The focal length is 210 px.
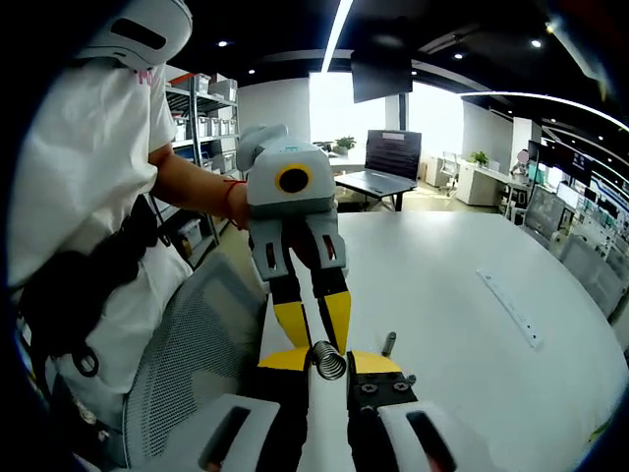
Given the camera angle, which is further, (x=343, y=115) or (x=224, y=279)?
(x=343, y=115)

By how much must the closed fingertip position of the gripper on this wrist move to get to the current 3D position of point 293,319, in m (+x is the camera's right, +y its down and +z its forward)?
(-0.026, -0.014, 0.016)

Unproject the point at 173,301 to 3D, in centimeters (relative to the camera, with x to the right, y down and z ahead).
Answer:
(-23.1, 7.6, 25.3)

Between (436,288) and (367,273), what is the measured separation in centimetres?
18.1

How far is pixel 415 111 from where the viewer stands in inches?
134.62

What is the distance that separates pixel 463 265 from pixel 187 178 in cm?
69.3

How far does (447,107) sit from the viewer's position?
128.64 inches

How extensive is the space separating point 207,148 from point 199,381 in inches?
121.91

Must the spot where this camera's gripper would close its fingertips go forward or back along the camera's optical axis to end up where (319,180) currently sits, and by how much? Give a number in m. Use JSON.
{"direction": "forward", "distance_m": 0.037}

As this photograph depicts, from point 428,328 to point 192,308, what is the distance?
42.9 centimetres

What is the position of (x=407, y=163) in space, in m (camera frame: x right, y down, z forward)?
(0.377, -0.400, 0.833)

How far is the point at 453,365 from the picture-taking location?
0.911ft

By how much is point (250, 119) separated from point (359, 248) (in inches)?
162.75

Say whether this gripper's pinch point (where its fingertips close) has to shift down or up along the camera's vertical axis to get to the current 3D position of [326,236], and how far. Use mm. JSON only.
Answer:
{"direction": "up", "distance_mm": 75}

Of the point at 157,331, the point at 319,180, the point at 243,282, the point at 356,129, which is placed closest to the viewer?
the point at 319,180

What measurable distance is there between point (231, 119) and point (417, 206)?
10.341 ft

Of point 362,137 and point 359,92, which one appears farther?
point 362,137

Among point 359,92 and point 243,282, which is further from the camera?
point 359,92

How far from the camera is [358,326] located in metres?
0.376

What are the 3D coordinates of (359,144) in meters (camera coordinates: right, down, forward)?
(0.712, -2.188, 3.794)

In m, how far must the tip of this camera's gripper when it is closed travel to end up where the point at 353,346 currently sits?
0.244

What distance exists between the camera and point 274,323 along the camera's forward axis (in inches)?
15.26

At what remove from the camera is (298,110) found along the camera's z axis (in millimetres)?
3380

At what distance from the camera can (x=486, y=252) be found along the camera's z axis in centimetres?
57.1

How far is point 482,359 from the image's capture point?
271mm

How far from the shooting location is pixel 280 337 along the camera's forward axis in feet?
1.176

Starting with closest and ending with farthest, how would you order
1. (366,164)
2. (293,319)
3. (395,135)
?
1. (293,319)
2. (395,135)
3. (366,164)
